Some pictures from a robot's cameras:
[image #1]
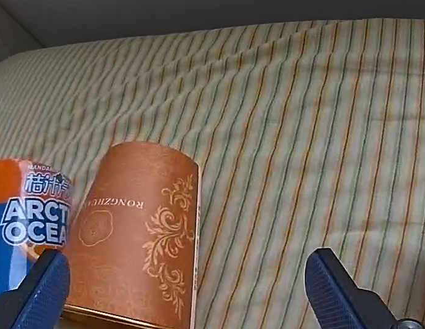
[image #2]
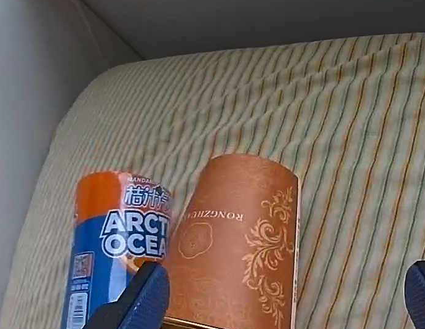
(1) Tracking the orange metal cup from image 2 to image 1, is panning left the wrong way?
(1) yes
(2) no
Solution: 2
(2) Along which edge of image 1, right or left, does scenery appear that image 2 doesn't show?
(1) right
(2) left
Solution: 1
